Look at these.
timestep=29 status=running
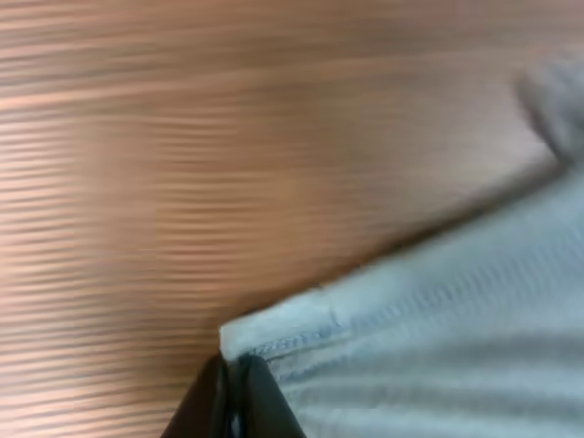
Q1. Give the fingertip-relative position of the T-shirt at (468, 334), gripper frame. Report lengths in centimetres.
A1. right 5.7 / up 0.6 / forward 0.8

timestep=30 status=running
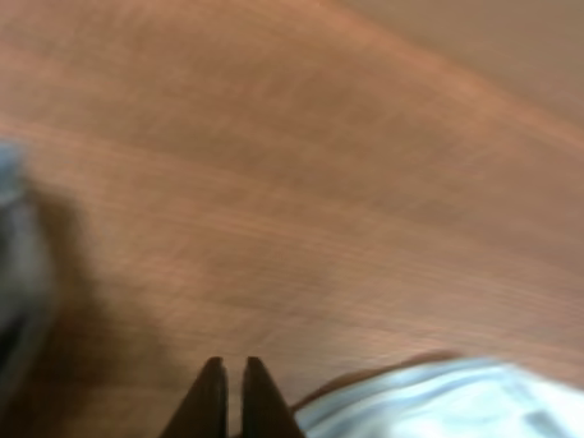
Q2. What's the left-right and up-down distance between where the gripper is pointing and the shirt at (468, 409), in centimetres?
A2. right 9.5 / down 6.8

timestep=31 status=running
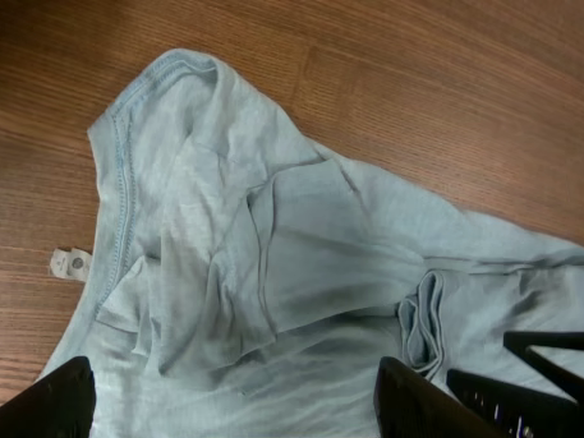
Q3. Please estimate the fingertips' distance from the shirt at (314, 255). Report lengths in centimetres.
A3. 19.7

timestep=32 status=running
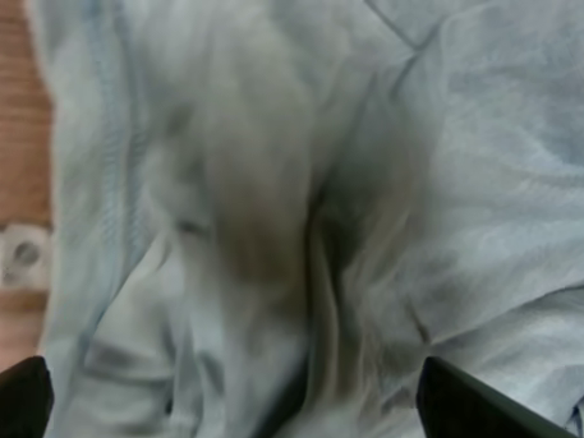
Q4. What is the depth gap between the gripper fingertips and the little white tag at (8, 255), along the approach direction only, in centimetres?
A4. 2.2

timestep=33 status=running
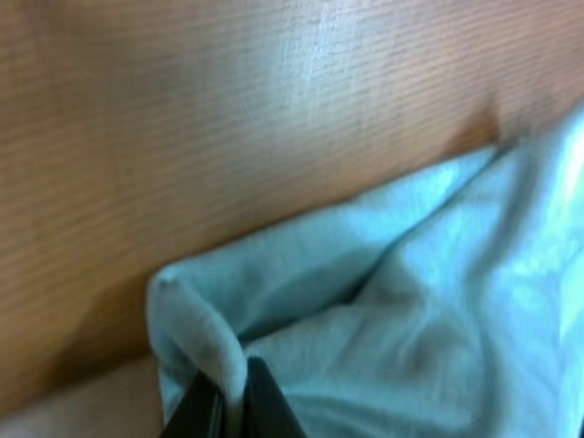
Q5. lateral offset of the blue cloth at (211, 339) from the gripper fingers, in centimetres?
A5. left 0.5

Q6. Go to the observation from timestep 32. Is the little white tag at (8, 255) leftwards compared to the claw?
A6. yep

